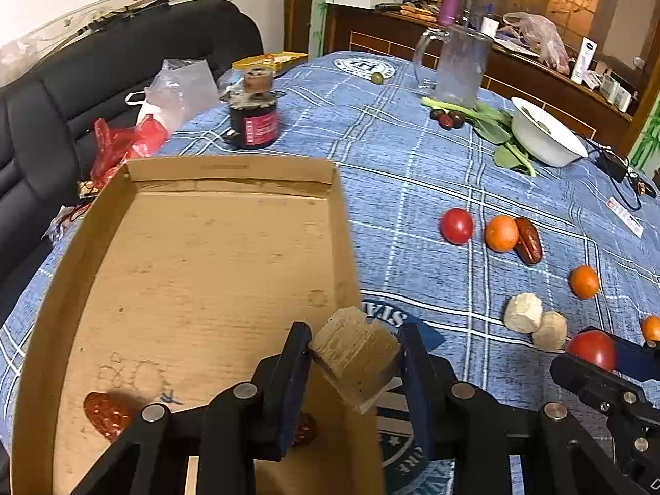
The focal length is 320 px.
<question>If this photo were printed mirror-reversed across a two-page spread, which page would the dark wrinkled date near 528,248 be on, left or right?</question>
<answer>Left</answer>
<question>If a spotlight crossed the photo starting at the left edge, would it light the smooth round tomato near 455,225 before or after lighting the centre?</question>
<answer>After</answer>
